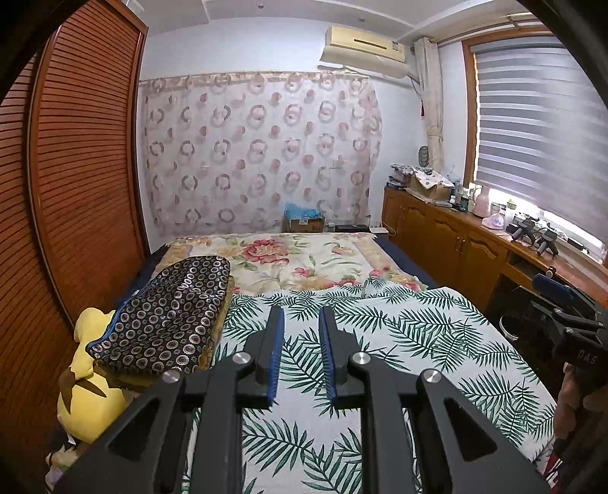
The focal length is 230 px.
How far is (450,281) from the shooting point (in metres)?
1.415

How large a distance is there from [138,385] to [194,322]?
0.404ft

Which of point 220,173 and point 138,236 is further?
point 220,173

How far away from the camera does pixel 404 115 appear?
1906 millimetres

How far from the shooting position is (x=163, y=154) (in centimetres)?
166.4

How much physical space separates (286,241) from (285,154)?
94.3cm

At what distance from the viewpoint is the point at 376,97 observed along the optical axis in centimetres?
178.9

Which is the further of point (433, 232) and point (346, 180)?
point (346, 180)

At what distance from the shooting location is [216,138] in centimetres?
172.9

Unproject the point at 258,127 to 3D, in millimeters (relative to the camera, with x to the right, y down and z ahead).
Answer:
(-367, -1063, 1775)

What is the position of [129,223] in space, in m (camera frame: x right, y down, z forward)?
(-0.873, -0.147, 0.944)

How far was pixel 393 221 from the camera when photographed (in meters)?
2.154

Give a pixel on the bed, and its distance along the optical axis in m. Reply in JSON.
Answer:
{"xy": [437, 342], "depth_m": 0.354}

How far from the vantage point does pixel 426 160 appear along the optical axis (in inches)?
77.93

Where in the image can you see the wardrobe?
(84, 152)

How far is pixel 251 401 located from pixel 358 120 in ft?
7.440

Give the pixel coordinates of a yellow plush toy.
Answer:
[91,384]

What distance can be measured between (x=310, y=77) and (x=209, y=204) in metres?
1.463

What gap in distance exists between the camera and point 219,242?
1.355m
